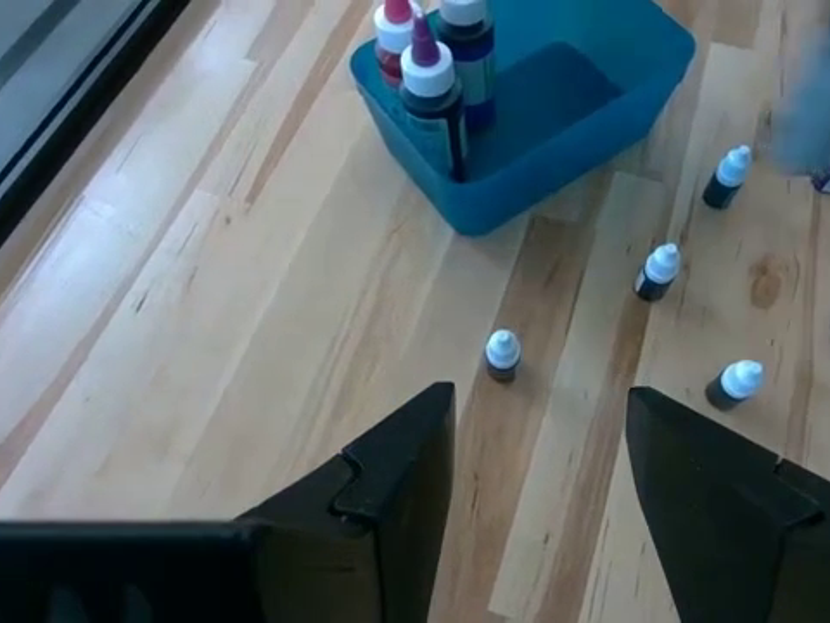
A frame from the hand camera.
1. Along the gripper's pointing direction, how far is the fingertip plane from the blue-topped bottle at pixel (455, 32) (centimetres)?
26.6 centimetres.
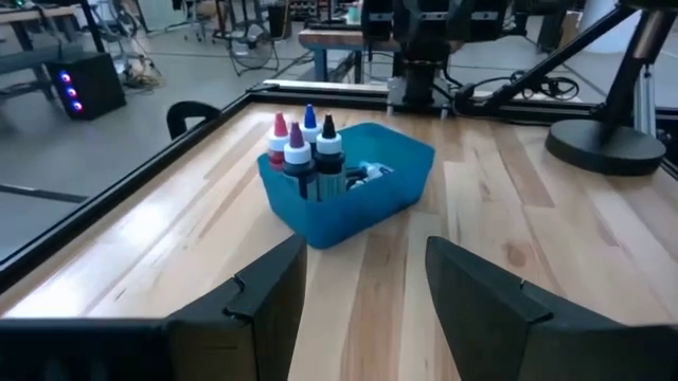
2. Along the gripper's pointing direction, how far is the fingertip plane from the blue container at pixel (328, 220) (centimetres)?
21.2 centimetres.
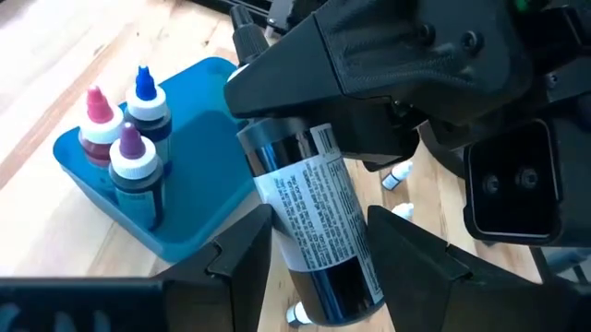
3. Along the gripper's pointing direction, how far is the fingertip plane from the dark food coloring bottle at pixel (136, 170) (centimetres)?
8.0 centimetres.
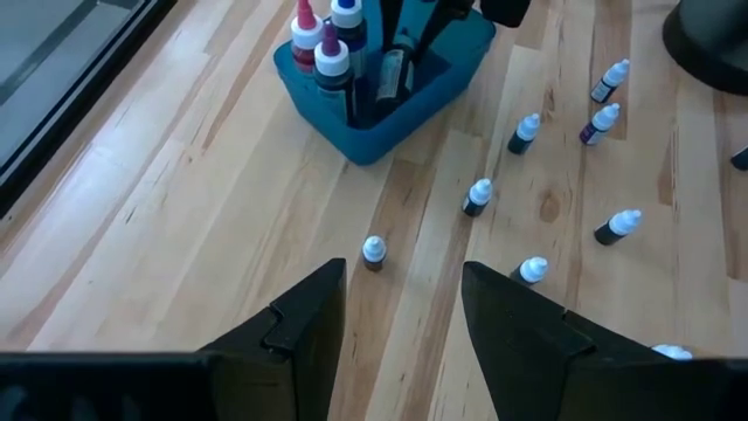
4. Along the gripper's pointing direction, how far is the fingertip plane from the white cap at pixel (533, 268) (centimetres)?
15.7 centimetres.
